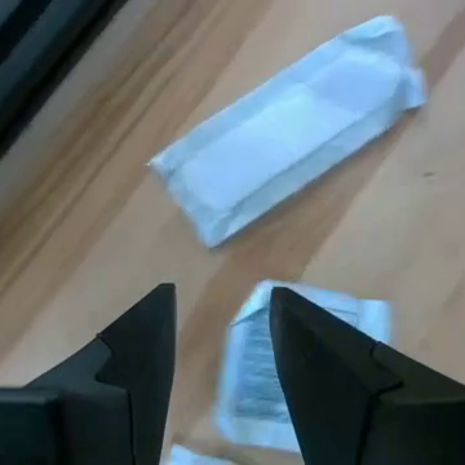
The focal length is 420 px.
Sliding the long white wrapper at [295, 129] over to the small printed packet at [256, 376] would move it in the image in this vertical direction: down.
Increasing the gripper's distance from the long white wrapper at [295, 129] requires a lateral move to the left.
